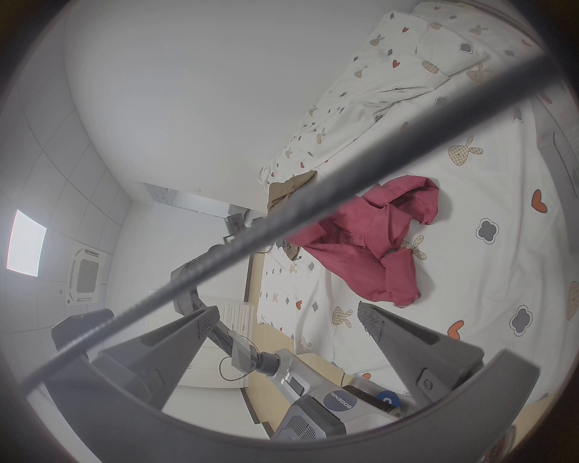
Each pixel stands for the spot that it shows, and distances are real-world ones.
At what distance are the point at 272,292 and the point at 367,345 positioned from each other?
0.743 metres

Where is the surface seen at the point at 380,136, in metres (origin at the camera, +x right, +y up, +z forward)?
(0.318, 0.330, 0.444)

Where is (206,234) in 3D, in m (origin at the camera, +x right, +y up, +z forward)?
(-1.710, -0.047, 2.998)

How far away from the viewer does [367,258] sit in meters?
0.357

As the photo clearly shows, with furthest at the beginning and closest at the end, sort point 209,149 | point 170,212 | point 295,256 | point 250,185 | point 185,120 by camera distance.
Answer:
point 170,212, point 250,185, point 209,149, point 185,120, point 295,256

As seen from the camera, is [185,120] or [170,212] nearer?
[185,120]

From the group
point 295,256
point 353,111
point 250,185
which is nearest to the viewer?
point 353,111

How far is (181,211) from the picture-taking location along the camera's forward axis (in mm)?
2889

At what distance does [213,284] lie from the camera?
2.843m

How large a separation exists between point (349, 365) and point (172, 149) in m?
2.138

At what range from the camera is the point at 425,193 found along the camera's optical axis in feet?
0.875

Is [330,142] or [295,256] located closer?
[330,142]

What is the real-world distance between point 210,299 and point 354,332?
3018mm

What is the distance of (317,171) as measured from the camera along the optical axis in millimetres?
808

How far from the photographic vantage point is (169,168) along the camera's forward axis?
159.1cm

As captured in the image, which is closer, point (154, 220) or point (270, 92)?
point (270, 92)

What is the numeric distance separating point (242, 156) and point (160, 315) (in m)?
2.628

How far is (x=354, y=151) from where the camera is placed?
22.12 inches

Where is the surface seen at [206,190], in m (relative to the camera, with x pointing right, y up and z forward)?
(-1.206, 0.608, 2.082)

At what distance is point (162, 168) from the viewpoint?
5.197ft

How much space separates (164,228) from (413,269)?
3621mm

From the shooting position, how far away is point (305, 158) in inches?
36.65

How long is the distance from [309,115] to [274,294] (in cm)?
122.4
